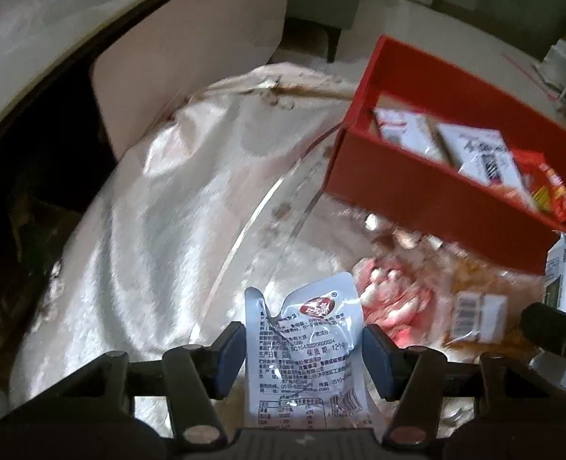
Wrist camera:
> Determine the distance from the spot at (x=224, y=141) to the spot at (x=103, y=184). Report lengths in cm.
10.4
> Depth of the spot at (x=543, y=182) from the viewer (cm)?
26.5
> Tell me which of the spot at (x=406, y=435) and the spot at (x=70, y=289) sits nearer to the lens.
spot at (x=406, y=435)
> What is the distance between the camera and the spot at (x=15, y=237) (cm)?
23.9
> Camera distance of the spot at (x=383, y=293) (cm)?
23.3
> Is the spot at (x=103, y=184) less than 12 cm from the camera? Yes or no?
no
